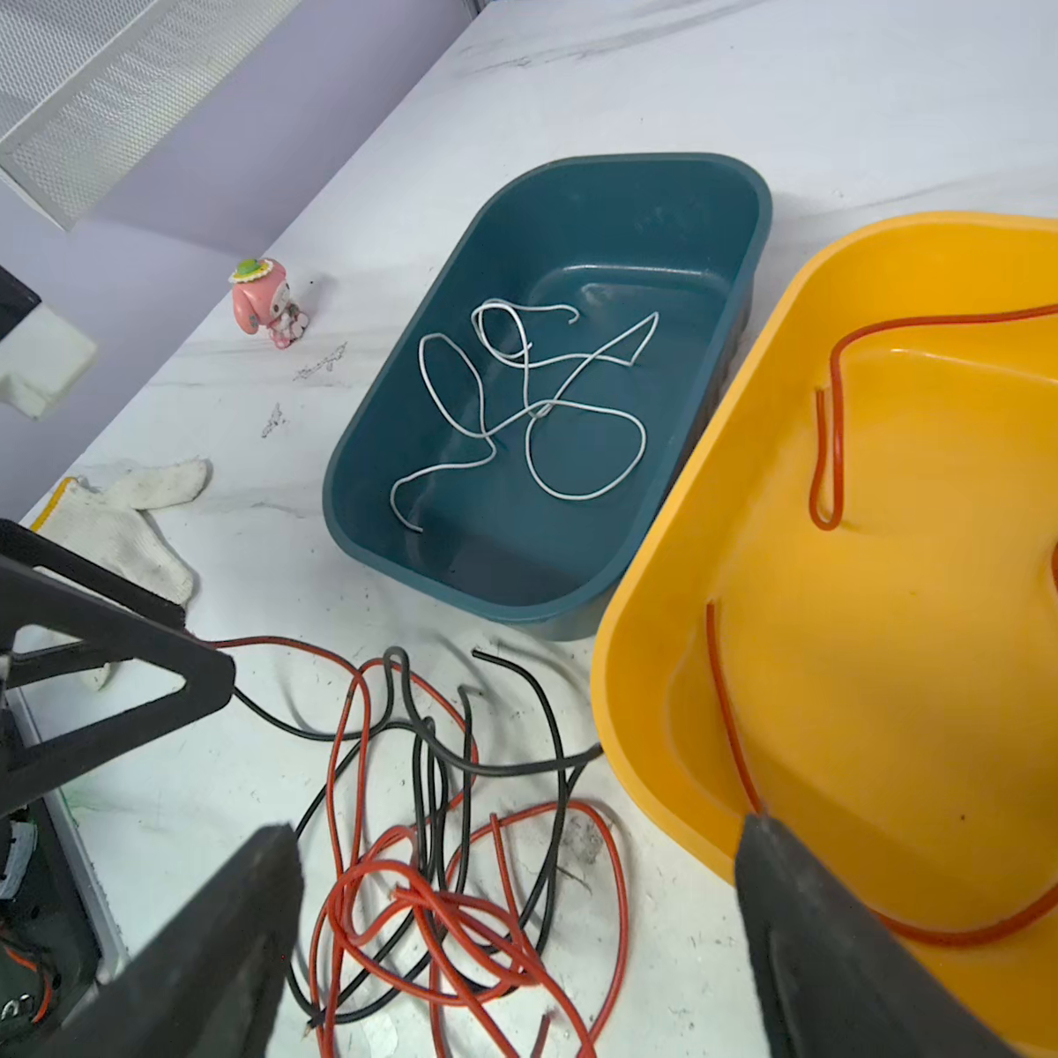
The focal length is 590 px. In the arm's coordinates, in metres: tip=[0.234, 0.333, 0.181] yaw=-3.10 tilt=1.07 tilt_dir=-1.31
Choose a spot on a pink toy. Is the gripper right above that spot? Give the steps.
Pink toy: at (265, 302)
Spot straight below the gripper: (661, 883)
Offset right in the image ≈ -0.230 m
Offset up in the image ≈ 0.347 m
Image right, in the arm's axes = (cos(yaw), sin(yaw)) = (cos(-3.10), sin(-3.10)) = (-0.999, -0.042)
Image up, in the arm's axes = (-sin(yaw), cos(yaw)) = (0.042, -0.999)
Move = offset right × image right + offset up × image up = -0.230 × (-0.999, -0.042) + 0.347 × (0.042, -0.999) = (0.244, -0.337) m
Target = tip + move = (0.234, 0.333) + (0.244, -0.337) = (0.478, -0.004) m
Length of the move = √(0.244² + (-0.337)²) = 0.416 m
Lined up (within 0.02 m)? 0.416 ≥ 0.02, so no
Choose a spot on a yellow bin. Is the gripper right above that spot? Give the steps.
Yellow bin: at (900, 655)
Spot straight below the gripper: (661, 883)
Offset right in the image ≈ 0.101 m
Offset up in the image ≈ 0.069 m
Image right, in the arm's axes = (cos(yaw), sin(yaw)) = (cos(-3.10), sin(-3.10)) = (-0.999, -0.042)
Image up, in the arm's axes = (-sin(yaw), cos(yaw)) = (0.042, -0.999)
Move = offset right × image right + offset up × image up = 0.101 × (-0.999, -0.042) + 0.069 × (0.042, -0.999) = (-0.098, -0.073) m
Target = tip + move = (0.234, 0.333) + (-0.098, -0.073) = (0.136, 0.260) m
Length of the move = √((-0.098)² + (-0.073)²) = 0.122 m
Lined up (within 0.02 m)? 0.122 ≥ 0.02, so no
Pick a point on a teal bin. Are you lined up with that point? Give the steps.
Teal bin: at (623, 236)
Spot straight below the gripper: (661, 883)
Offset right in the image ≈ 0.027 m (measured parallel to the ground, though from here the point appears left of the landing spot)
Offset up in the image ≈ 0.309 m
Image right, in the arm's axes = (cos(yaw), sin(yaw)) = (cos(-3.10), sin(-3.10)) = (-0.999, -0.042)
Image up, in the arm's axes = (-sin(yaw), cos(yaw)) = (0.042, -0.999)
Move = offset right × image right + offset up × image up = 0.027 × (-0.999, -0.042) + 0.309 × (0.042, -0.999) = (-0.014, -0.310) m
Target = tip + move = (0.234, 0.333) + (-0.014, -0.310) = (0.220, 0.023) m
Length of the move = √((-0.014)² + (-0.310)²) = 0.310 m
Lined up (within 0.02 m)? 0.310 ≥ 0.02, so no
